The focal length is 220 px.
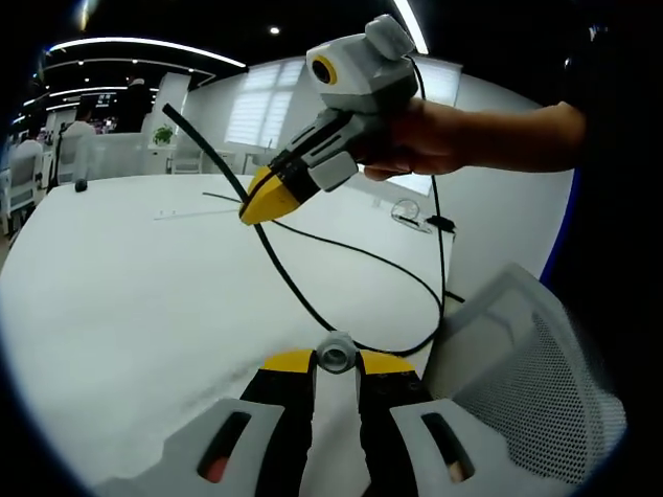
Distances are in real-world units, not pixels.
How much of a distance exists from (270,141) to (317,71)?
3874 mm

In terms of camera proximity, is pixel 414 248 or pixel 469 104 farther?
pixel 469 104

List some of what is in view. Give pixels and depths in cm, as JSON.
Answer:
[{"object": "gland", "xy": [337, 353], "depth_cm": 11.6}]

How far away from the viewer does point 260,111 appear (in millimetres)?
3472

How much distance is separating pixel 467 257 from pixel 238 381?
100.33 inches

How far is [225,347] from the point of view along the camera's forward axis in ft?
0.634

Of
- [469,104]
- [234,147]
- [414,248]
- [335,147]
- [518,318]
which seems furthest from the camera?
[234,147]

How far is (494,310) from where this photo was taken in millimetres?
260

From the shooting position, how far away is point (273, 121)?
334.1 cm

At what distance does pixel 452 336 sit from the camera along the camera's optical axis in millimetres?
305

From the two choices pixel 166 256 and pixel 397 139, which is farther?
pixel 166 256

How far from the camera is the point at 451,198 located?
2.142 metres

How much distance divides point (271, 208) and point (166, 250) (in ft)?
0.919

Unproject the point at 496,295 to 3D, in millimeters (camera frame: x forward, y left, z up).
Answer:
(273, -259, -73)

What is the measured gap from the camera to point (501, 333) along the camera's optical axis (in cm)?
21.7

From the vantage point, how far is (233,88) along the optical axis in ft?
12.543

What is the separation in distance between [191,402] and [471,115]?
1.146 ft

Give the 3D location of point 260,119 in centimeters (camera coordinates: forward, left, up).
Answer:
(349.6, 132.5, 240.7)
